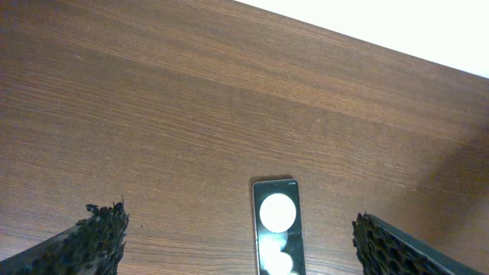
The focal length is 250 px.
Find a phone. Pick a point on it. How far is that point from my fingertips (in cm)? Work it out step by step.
Where the fingertips would meet: at (242, 225), depth ≈ 9.5 cm
Phone: at (276, 193), depth ≈ 37.4 cm
Ahead = object depth − fingertip depth = 37.4 − 9.5 = 27.9 cm
Right of the fingertips ≈ 4.8 cm
Down from the fingertips ≈ 5.0 cm
Total distance = √(ahead² + right² + down²) = √(27.9² + 4.8² + 5.0²) = 28.7 cm
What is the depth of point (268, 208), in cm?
36.9
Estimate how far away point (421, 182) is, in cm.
43.2
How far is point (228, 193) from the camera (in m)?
0.367
